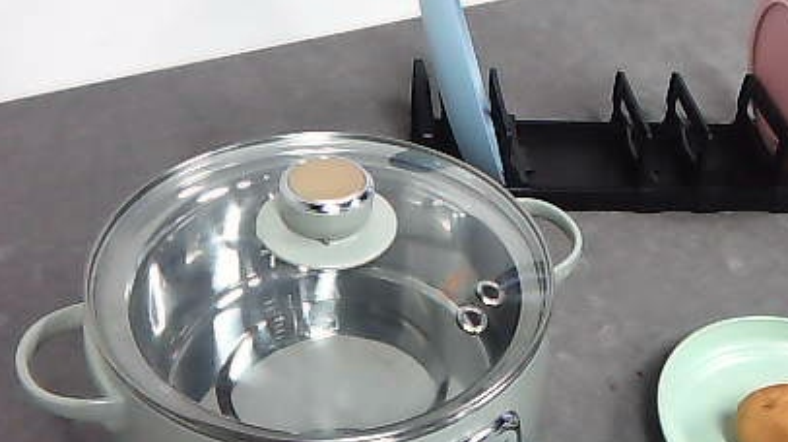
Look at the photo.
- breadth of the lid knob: 5 cm
